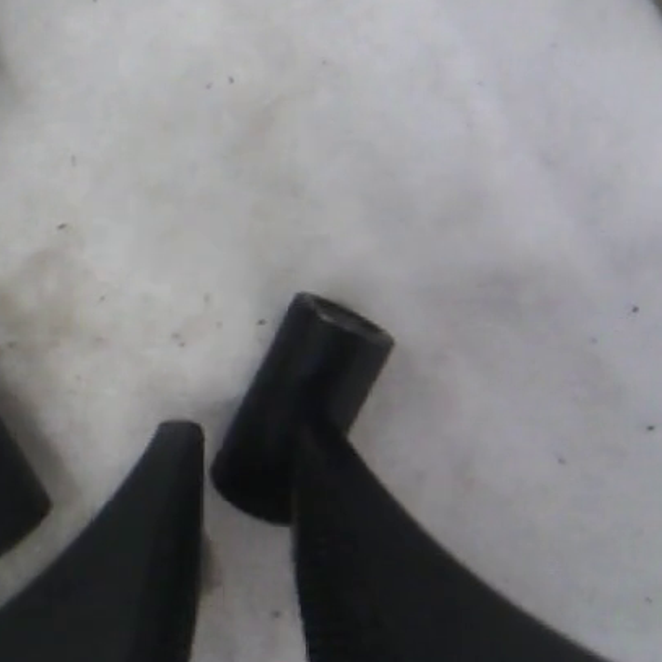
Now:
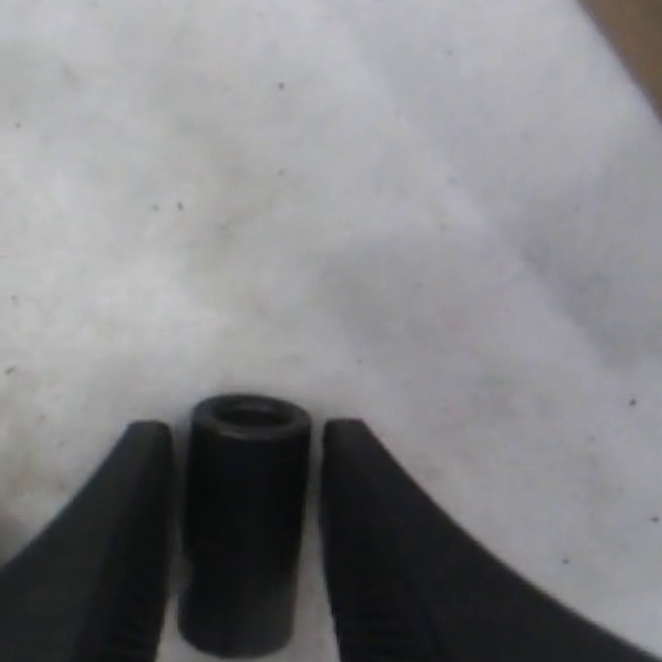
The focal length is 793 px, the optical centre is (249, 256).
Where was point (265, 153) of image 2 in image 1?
[310, 44]
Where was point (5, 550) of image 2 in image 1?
[38, 396]
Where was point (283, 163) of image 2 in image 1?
[326, 55]
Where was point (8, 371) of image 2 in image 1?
[61, 227]
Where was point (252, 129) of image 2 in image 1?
[300, 21]
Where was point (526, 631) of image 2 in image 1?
on the gripper
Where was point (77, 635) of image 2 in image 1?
on the gripper
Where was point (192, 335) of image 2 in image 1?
[230, 209]
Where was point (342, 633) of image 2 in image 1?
on the gripper
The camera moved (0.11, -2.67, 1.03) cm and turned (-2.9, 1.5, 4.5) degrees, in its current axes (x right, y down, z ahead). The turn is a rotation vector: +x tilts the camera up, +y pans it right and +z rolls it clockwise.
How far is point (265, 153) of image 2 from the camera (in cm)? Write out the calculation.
Match in image 1: (310, 44)
Lens distortion: small
With the camera's turn undone = (310, 44) rotated by (2.9, -1.5, -4.5) degrees = (271, -3)
Disparity in y = -3 - 153 = -156 px
Pixels from centre = -3 - 256 = -259 px
Depth = (focal length * move down - pixels from centre * move ahead) / disparity = (793 * (-2.67) - (-259) * 1.03) / (-156) = (-2117.31 - (-266.77)) / (-156) = -1850.54 / (-156) = 11.9 cm
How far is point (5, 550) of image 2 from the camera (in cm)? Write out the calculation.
Match in image 1: (38, 396)
Lens distortion: small
With the camera's turn undone = (38, 396) rotated by (2.9, -1.5, -4.5) degrees = (28, 373)
Disparity in y = 373 - 550 = -177 px
Pixels from centre = 373 - 256 = 117 px
Depth = (focal length * move down - pixels from centre * move ahead) / disparity = (793 * (-2.67) - 117 * 1.03) / (-177) = (-2117.31 - 120.51) / (-177) = -2237.82 / (-177) = 12.6 cm
